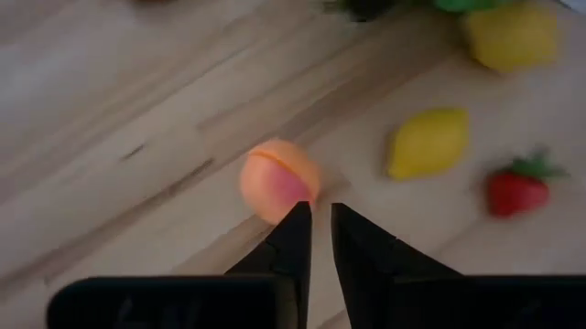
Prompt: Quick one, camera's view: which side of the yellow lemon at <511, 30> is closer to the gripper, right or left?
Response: left

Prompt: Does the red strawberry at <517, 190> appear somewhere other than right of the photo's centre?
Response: no

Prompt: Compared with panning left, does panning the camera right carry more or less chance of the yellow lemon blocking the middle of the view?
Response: more

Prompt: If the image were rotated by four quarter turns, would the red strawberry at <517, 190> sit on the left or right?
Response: right

